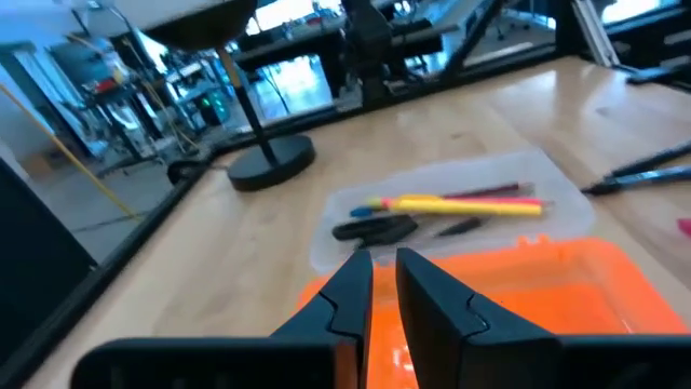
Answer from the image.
- If I'm looking through this camera, how far away is the yellow pencil at <464, 203>? (Unit: metres) Number only.
= 0.322
- The surface at <435, 206> — depth? (Unit: metres) Number only.
= 0.330
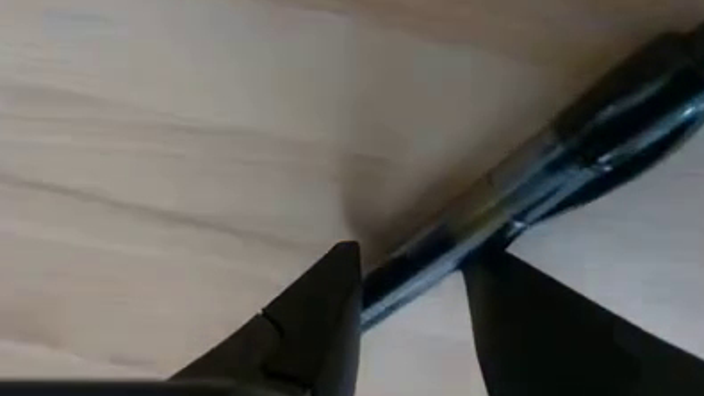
- If I'm looking through this camera, how far away is the black pen at <578, 170>? (Unit: metres) Number only.
= 0.092
- The surface at <401, 61> — depth? (Unit: metres) Number only.
= 0.092
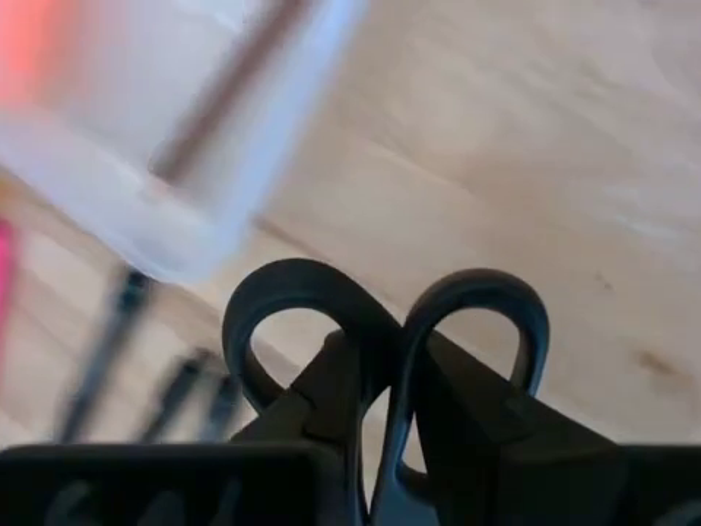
- If I'm looking through this camera, how far away is the surface at <31, 165>? (Unit: metres) Number only.
= 0.232
- The surface at <698, 216> — depth? (Unit: metres) Number only.
= 0.137
